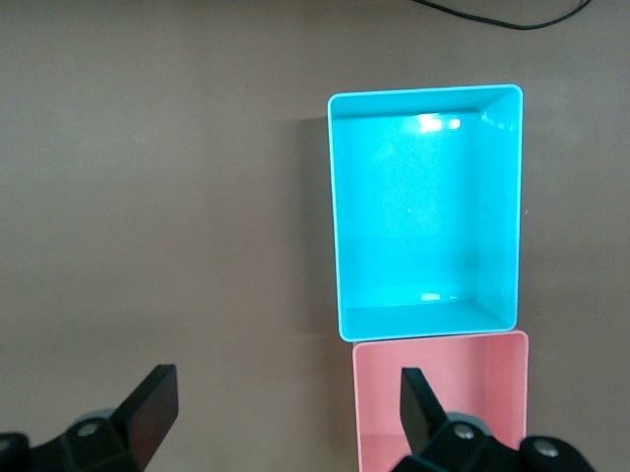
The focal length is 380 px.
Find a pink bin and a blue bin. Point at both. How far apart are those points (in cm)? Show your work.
Pink bin: at (475, 373), depth ≈ 62.0 cm
Blue bin: at (425, 161), depth ≈ 57.2 cm
Gap in the image plane ≈ 35.0 cm
Depth gap = 62.0 − 57.2 = 4.8 cm
Total distance = √(gap in the image plane² + depth gap²) = √(35.0² + 4.8²) = 35.3 cm
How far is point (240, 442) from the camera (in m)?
0.633
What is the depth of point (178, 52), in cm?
54.5
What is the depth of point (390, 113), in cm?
55.6
